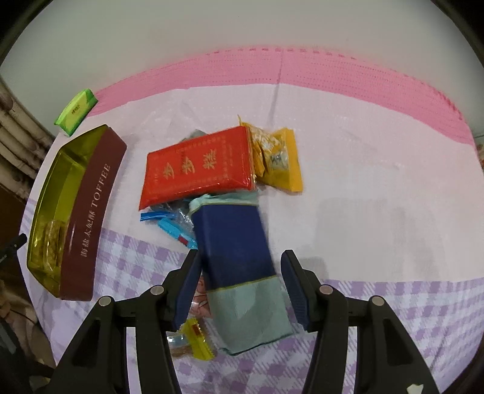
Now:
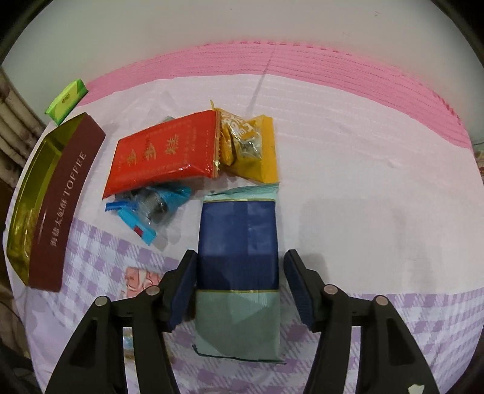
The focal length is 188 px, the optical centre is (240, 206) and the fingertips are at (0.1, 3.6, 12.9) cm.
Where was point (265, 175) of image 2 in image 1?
[292, 185]
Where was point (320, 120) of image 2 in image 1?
[333, 129]
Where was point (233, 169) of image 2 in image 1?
[263, 179]
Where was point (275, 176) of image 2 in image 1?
[300, 185]
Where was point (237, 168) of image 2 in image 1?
[267, 178]
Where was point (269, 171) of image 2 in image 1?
[295, 180]
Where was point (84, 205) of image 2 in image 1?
[115, 216]
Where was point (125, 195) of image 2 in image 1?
[162, 206]
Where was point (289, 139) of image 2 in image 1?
[307, 148]
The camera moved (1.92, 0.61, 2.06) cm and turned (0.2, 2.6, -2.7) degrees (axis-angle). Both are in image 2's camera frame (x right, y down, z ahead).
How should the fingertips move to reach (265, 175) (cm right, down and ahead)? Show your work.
Match in image 1: (292, 185)
Lens distortion: small
With the camera's turn undone = (292, 185) rotated by (-0.2, -2.6, 2.7) degrees = (284, 188)
Parallax in x = 284 - 265 = 19 px
Pixels from centre = 284 - 240 = 44 px
Depth = (focal length * move right - pixels from centre * move ahead) / parallax = (188 * 1.92 - 44 * 2.06) / 19 = (360.96 - 90.64) / 19 = 270.32 / 19 = 14.2 cm
Right of the camera = (x - centre x) * depth / focal length = (265 - 240) * 14.2 / 188 = 1.9 cm
Down from the camera = (y - centre y) * depth / focal length = (175 - 206) * 14.2 / 188 = -2.3 cm
From the fingertips = (right, down, depth) - fingertips = (1.9, -2.3, 14.2) - (0.1, 3.6, 12.9) = (1.8, -5.9, 1.3) cm
If I closed now, would that point be between the fingertips? no
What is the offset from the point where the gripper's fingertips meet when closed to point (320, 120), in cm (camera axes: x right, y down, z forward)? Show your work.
Match in image 1: (333, 129)
Lens distortion: significant, but it mostly cancels in the depth
With the camera's turn undone = (333, 129) rotated by (-0.2, -2.6, 2.7) degrees = (326, 136)
Parallax in y = 136 - 120 = 16 px
Pixels from centre = 136 - 206 = -70 px
Depth = (focal length * move down - pixels from centre * move ahead) / parallax = (188 * 0.61 - (-70) * 2.06) / 16 = (114.68 - (-144.2)) / 16 = 258.88 / 16 = 16.2 cm
Right of the camera ~ 8.1 cm
Down from the camera ~ -8.7 cm
From the fingertips = (right, down, depth) - fingertips = (8.1, -8.7, 16.2) - (0.1, 3.6, 12.9) = (8.0, -12.3, 3.3) cm
If I closed now, would that point be between the fingertips? no
